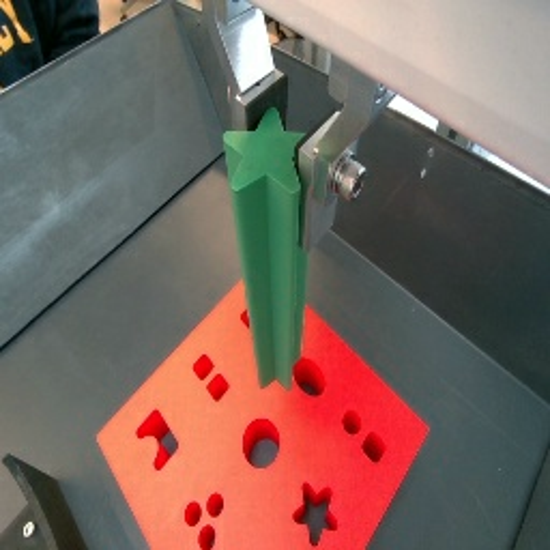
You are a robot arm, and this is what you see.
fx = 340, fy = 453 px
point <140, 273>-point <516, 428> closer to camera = point <516, 428>
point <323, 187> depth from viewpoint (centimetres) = 12.4
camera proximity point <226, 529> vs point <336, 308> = point <226, 529>
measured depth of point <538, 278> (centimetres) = 31.2
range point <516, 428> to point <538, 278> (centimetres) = 12.9
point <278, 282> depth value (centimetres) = 16.6
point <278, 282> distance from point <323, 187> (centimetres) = 5.3
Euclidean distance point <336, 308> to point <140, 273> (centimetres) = 28.0
